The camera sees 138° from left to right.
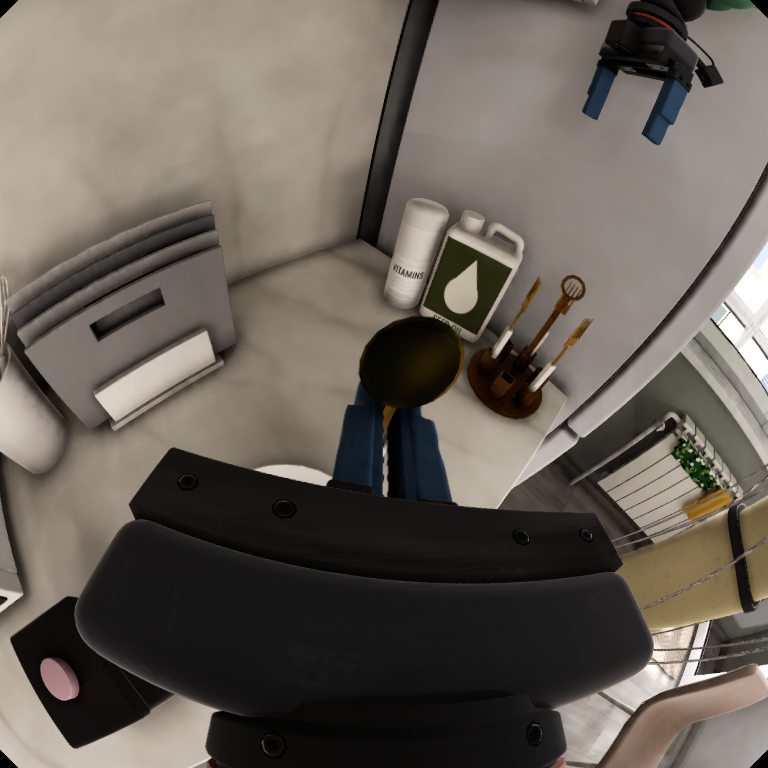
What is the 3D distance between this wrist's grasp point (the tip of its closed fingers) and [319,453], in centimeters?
26.6

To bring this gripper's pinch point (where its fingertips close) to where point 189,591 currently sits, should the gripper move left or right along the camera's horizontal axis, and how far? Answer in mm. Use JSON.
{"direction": "left", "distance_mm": 30}

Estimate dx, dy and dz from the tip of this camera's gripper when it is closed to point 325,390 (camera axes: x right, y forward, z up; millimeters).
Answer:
(-84, 298, -3)

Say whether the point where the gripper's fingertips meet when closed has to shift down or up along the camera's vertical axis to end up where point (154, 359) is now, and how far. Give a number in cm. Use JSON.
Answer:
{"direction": "up", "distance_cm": 3.8}

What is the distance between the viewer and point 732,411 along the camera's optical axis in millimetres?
672

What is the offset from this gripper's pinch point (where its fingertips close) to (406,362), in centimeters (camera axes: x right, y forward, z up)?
(0.7, -4.6, 1.4)

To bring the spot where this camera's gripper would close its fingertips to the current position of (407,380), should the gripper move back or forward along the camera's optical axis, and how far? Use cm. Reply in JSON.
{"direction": "back", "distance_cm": 3.9}

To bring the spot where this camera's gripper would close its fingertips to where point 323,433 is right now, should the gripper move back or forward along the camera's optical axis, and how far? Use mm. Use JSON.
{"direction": "forward", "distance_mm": 257}

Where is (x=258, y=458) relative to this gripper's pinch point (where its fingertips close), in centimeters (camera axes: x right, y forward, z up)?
(-15.7, 21.7, -8.6)

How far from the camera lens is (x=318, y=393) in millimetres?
445

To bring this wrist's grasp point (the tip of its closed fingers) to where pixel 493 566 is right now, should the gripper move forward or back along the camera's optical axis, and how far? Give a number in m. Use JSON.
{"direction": "back", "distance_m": 0.100}

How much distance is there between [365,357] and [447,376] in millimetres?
28

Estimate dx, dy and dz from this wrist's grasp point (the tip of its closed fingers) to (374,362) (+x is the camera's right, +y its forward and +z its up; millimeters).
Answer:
(-4, -48, 13)

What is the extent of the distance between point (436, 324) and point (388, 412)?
56 mm

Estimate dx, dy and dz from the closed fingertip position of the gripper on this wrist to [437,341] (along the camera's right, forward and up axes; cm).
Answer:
(1.5, -5.9, 1.9)

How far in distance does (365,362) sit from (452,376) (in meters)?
0.028

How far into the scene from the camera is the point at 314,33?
266mm

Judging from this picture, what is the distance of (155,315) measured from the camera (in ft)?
1.018

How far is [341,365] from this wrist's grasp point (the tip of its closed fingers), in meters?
0.339

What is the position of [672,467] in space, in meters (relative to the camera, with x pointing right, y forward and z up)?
(1.224, 0.931, -0.354)
